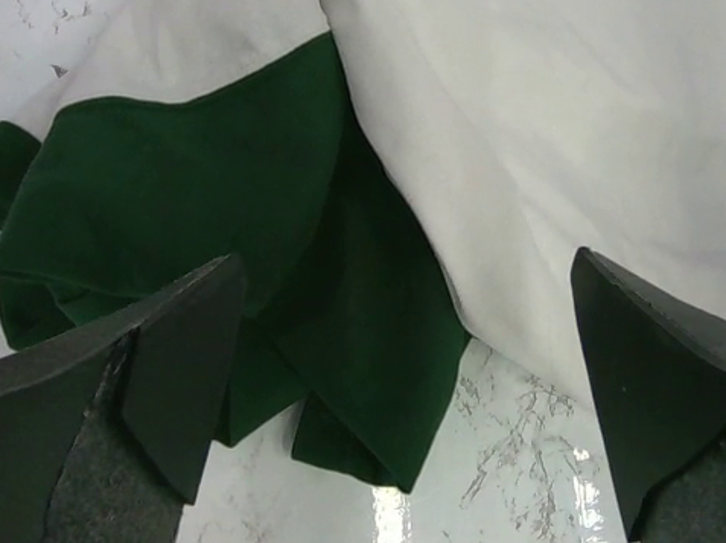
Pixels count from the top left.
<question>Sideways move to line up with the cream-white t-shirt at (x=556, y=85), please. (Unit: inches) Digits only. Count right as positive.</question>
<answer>+3.2</answer>
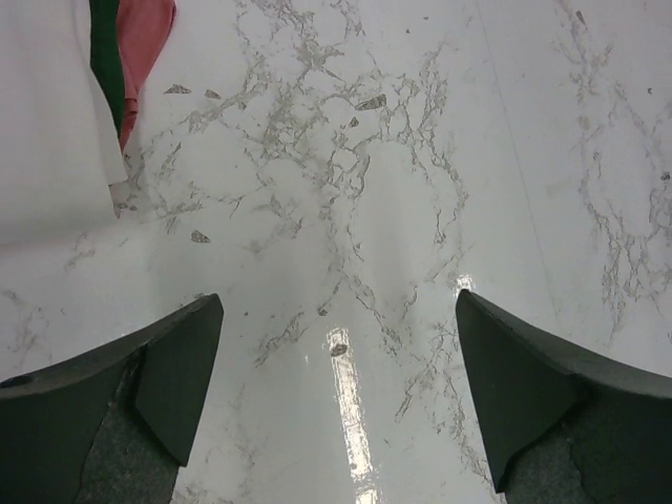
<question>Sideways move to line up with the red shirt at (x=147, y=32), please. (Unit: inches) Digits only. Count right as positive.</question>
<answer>-4.4</answer>
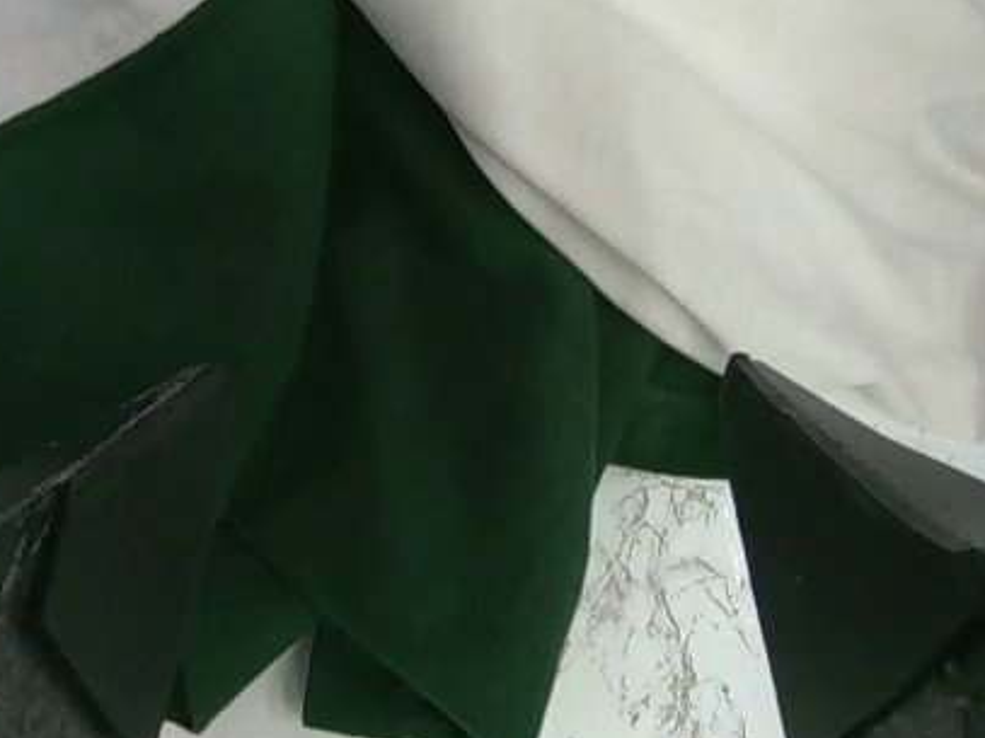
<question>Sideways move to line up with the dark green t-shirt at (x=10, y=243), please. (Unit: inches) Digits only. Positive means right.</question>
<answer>-3.5</answer>
